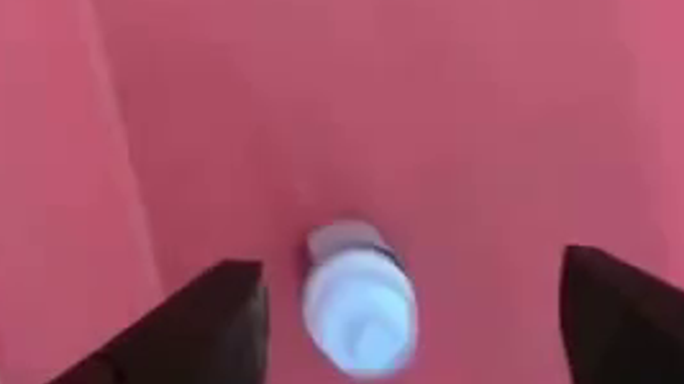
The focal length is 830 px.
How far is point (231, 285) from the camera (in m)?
0.090
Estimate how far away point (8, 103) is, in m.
0.160
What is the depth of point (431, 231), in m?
0.169
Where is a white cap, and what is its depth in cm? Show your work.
Location: (359, 290)
Opposite edges: (354, 246), (365, 376)
Size in the image = sqrt((365 - 354)^2 + (376 - 246)^2) = 130 px
Physical size ≈ 2.0 cm
Depth = focal length * physical size / size in the image = 830 * 2.0 / 130 = 12.8 cm
